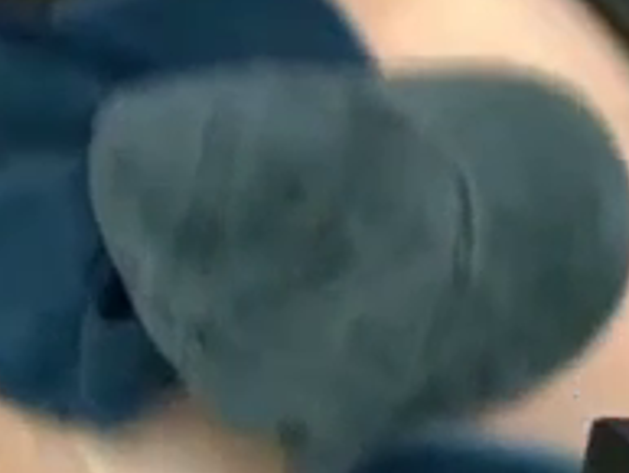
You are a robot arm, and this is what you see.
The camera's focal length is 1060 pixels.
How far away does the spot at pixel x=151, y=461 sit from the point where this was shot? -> 417 mm.
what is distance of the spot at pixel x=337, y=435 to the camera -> 358 mm.
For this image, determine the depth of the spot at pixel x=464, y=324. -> 403 mm.
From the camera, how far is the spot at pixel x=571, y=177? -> 434 mm.
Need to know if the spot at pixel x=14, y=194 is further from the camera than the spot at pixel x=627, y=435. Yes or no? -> Yes.
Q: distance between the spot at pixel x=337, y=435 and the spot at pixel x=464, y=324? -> 73 mm.
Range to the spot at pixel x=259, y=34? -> 483 mm.
